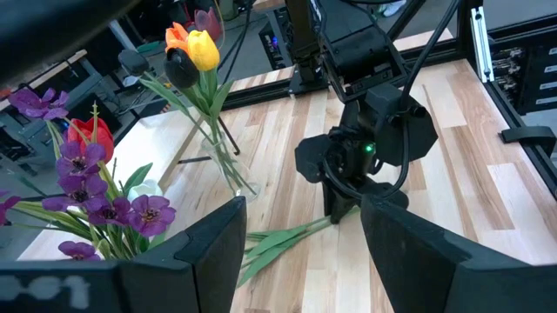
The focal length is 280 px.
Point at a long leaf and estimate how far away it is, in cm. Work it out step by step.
Position in the image: (281, 236)
Edge pixels: (250, 252), (303, 225)
Apparent size = sqrt((303 - 250)**2 + (252 - 225)**2) = 59 px
Real size ~ 9.7 cm
Distance = focal length * real size / apparent size = 280 * 9.7 / 59 = 46.0 cm
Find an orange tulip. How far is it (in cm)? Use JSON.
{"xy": [177, 36], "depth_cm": 33.9}
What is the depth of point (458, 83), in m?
0.576
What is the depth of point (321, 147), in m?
0.368
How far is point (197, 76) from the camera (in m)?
0.331
